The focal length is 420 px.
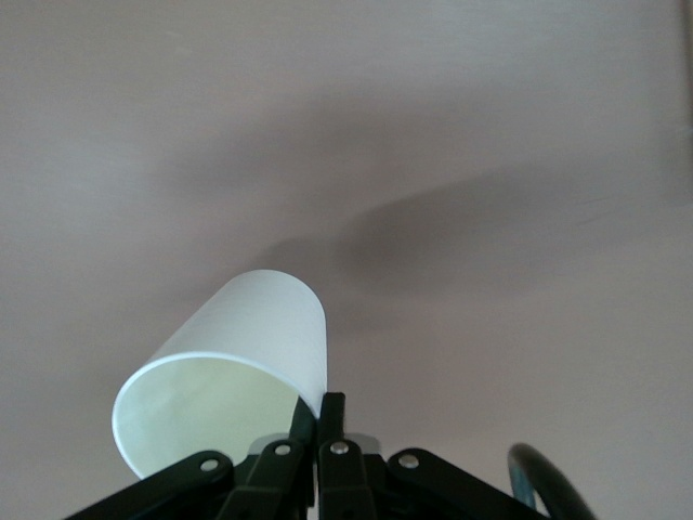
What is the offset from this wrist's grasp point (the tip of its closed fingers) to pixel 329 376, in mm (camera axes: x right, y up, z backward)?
(-3, -24, -144)

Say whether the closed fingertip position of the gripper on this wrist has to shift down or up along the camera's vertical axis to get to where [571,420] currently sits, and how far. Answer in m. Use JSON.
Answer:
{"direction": "down", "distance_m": 0.053}

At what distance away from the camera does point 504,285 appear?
260 millimetres

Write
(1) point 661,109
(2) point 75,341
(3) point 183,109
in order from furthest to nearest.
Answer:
1. (2) point 75,341
2. (3) point 183,109
3. (1) point 661,109

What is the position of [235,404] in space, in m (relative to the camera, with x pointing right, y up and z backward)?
(-0.054, -0.068, -0.198)

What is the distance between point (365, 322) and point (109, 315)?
0.194 metres

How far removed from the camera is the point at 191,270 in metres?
0.287

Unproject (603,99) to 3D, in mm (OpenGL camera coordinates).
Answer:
(130, 83, -212)

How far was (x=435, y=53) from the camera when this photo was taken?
214 millimetres

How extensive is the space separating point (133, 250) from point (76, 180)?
5.7 cm

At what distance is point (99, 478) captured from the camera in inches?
15.59

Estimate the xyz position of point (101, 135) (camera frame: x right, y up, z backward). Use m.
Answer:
(-0.153, 0.078, -0.257)

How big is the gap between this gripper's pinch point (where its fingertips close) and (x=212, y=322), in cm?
5.5

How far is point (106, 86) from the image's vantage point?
244 mm

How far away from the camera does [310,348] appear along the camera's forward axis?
0.552ft

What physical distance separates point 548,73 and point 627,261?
4.67 inches

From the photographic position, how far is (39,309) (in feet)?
1.053

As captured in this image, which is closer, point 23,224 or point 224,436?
point 224,436

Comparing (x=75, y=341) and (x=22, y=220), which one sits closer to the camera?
(x=22, y=220)

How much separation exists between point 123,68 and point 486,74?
0.663 ft

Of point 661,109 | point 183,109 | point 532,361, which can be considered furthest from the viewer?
point 532,361

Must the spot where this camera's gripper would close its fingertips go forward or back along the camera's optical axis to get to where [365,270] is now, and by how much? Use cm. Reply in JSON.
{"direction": "forward", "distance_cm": 10.5}

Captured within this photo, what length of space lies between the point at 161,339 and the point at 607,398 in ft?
1.055

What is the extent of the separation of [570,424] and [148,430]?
0.905ft

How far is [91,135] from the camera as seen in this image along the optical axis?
258 millimetres

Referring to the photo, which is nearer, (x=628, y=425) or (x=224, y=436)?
(x=224, y=436)

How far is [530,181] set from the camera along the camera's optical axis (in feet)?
0.765
